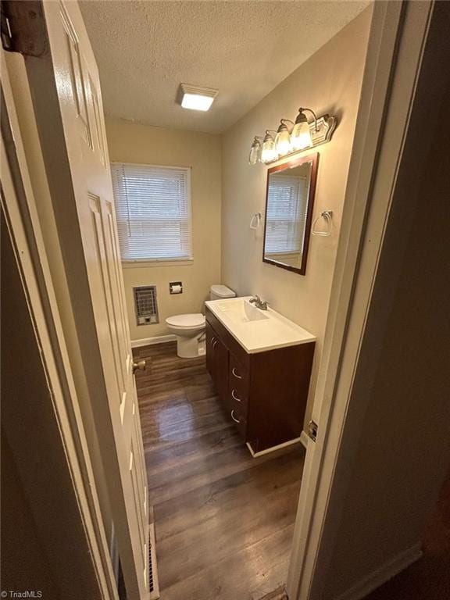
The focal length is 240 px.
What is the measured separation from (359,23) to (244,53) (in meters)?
0.60

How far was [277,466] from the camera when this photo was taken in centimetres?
158

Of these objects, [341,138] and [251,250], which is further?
[251,250]

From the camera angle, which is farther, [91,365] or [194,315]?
[194,315]

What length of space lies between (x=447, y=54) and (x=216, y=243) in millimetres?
2676

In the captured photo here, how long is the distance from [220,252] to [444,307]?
2594mm

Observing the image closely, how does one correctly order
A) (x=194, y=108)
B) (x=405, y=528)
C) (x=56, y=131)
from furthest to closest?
(x=194, y=108), (x=405, y=528), (x=56, y=131)

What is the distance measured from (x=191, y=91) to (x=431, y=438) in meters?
2.43

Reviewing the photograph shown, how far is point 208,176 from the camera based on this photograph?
2.74m

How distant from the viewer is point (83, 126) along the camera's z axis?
0.56m

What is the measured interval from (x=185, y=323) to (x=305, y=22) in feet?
7.77

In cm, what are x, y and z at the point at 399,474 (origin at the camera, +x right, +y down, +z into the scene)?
(64, 64, 86)

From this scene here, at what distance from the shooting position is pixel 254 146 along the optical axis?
6.01 ft

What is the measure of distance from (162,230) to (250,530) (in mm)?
2725

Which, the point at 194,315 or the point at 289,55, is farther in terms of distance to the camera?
the point at 194,315

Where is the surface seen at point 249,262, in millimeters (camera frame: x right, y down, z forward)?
(243, -366, 2320)

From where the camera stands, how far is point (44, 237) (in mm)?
423

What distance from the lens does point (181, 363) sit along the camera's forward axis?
106 inches

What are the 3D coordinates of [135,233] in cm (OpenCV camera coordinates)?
(-103, -76, 271)

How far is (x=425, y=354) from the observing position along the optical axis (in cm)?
67

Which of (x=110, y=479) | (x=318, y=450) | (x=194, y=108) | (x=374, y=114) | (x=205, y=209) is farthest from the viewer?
(x=205, y=209)

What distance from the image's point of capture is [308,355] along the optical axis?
1.56 metres

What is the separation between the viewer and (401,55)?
0.42 metres
